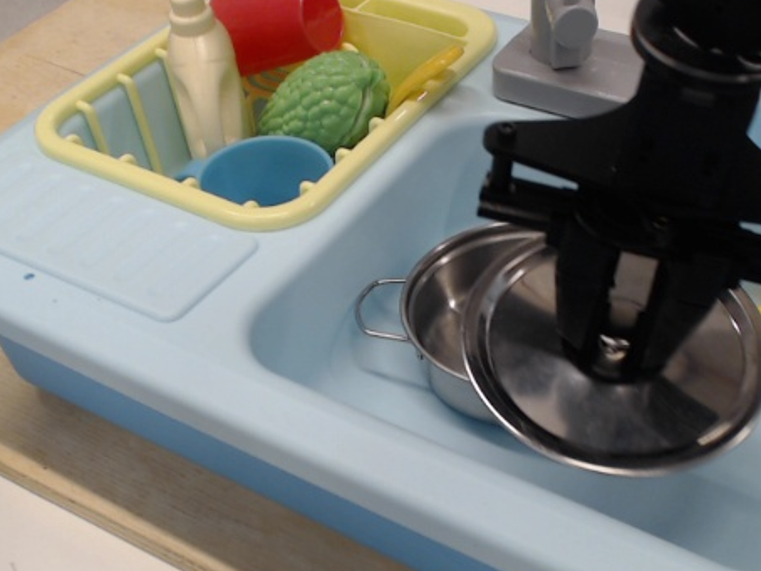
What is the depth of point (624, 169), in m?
0.263
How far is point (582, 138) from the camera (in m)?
0.279
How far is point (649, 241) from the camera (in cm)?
28.7
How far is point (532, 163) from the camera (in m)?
0.274
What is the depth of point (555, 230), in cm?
29.3
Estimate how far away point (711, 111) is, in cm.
24.3
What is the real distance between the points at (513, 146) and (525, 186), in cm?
1.9
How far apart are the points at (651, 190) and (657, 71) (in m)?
0.040
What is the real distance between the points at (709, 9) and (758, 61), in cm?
1.7
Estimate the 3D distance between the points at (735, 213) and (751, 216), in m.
0.004
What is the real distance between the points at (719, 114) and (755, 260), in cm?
5.3
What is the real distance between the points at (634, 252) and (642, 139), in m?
0.044
